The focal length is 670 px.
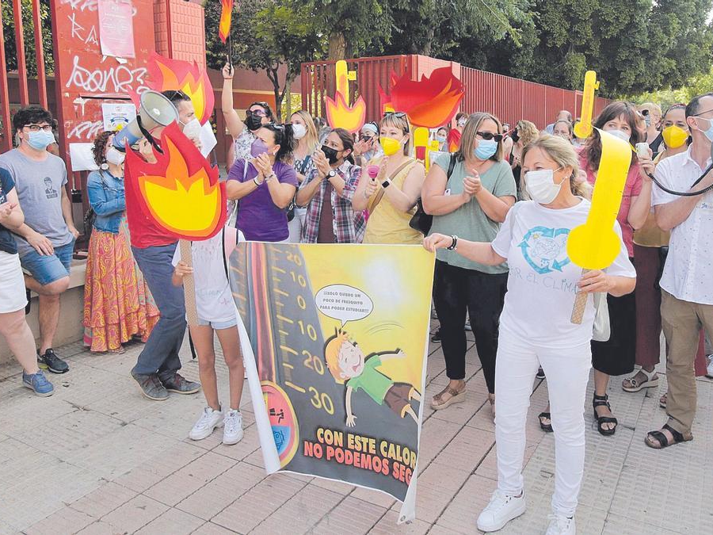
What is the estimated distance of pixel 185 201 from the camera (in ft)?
10.5

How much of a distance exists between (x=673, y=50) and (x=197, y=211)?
25.7 metres

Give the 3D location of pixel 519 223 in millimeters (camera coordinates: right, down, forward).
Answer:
(711, -190, 2967)

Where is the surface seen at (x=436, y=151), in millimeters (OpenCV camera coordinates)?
(771, -1112, 6501)

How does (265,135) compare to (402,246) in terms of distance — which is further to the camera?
(265,135)

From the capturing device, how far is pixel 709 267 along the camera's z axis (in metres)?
3.46

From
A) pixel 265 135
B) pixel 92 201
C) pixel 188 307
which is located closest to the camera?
pixel 188 307

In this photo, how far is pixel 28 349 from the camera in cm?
452

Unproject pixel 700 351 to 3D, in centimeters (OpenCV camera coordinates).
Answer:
(226, 55, 450)

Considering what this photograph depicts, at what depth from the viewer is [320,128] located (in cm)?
755

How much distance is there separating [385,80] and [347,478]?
331 inches

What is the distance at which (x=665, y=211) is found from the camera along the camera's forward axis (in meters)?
3.57

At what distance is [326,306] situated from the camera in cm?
305

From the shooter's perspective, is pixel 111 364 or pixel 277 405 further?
pixel 111 364

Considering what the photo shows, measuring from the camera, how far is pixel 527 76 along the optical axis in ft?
69.5

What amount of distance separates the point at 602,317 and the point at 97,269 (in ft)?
12.8

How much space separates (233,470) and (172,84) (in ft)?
8.89

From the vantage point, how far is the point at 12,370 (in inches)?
197

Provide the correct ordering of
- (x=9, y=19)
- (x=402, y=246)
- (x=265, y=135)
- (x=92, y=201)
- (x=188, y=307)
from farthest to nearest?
1. (x=9, y=19)
2. (x=92, y=201)
3. (x=265, y=135)
4. (x=188, y=307)
5. (x=402, y=246)

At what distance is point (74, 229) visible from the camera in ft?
17.5

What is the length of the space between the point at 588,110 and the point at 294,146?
2.27 m

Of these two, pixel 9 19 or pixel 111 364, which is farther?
pixel 9 19

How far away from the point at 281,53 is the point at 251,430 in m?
12.9
